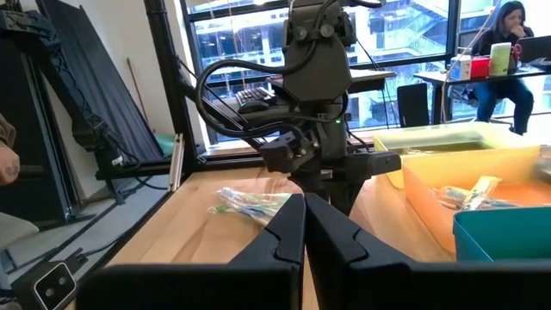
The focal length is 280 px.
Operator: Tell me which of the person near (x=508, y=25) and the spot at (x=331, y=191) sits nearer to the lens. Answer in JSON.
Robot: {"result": "spot at (x=331, y=191)"}
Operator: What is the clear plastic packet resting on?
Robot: The clear plastic packet is resting on the wooden tabletop.
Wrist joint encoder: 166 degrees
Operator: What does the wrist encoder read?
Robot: The wrist joint encoder reads 166 degrees.
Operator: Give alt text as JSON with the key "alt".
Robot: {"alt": "A black robot arm over a wooden table with colorful bins, in a room with large windows"}
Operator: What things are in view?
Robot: In view are a robot arm, a wooden table, plastic bins, a clear plastic packet, large windows and people.
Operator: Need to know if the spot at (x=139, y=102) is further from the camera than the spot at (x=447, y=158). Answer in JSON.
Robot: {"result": true}
